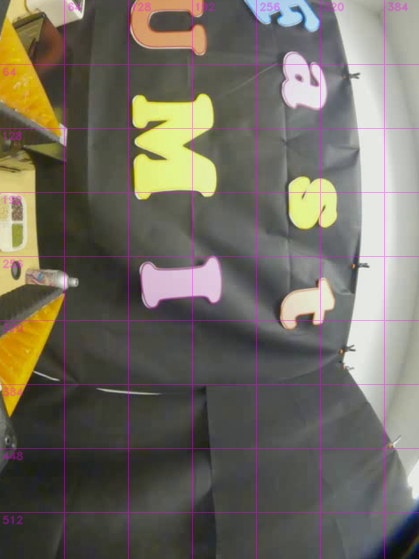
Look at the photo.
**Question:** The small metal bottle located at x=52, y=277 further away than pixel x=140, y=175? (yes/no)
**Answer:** no

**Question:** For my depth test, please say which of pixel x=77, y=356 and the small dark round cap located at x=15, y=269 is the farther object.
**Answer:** pixel x=77, y=356

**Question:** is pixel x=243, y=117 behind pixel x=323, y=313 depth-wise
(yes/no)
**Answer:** no

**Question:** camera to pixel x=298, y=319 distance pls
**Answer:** 104.3 centimetres

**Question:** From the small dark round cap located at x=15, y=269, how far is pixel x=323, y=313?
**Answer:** 121.0 centimetres

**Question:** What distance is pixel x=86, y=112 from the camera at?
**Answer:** 68.3 centimetres

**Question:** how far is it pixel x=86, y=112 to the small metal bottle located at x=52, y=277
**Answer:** 52.8 centimetres

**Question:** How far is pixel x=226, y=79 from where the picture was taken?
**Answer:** 74.8 centimetres

